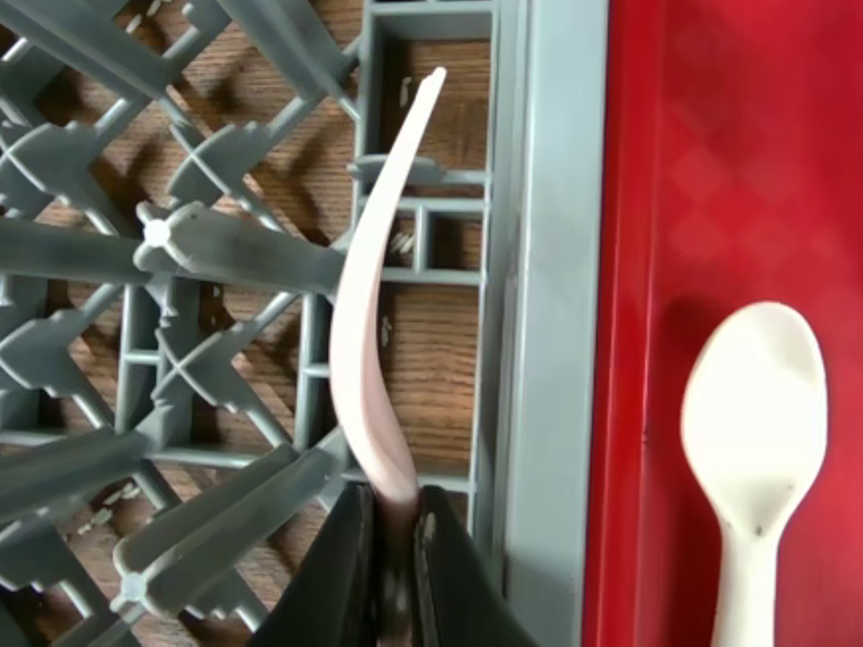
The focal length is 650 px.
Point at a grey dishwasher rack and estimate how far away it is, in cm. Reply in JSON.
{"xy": [555, 232], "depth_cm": 8.0}
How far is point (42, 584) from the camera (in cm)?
17.0
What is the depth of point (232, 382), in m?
0.168
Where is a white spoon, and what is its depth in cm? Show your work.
Location: (753, 428)
Endpoints: (693, 474), (818, 474)
Size in pixels = 818 − 693 = 125 px
Actual size ≈ 2.9 cm
Distance = focal length × actual size ÷ size in pixels = 650 × 2.9 ÷ 125 = 15.1 cm
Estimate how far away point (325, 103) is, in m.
0.187
